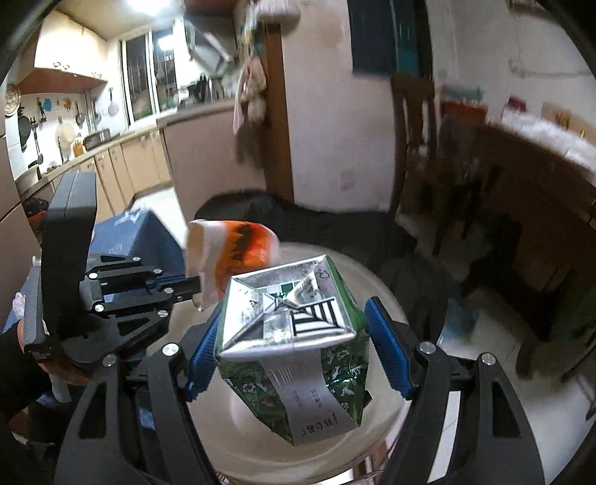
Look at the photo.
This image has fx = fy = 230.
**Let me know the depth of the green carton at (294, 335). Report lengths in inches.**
3.4

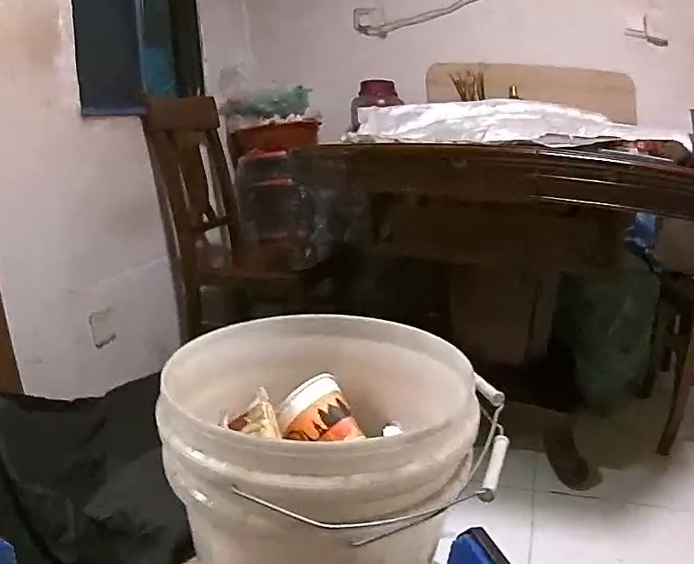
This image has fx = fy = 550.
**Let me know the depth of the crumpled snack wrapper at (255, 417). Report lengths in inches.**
17.0

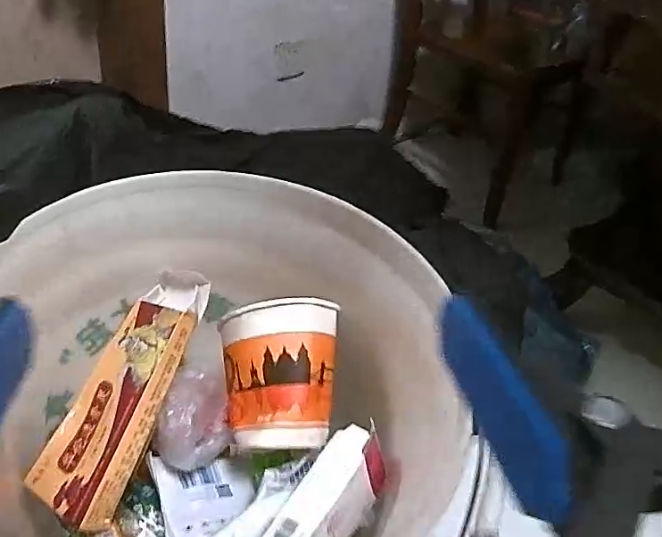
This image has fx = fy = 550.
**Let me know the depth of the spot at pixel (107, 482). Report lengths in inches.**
9.9

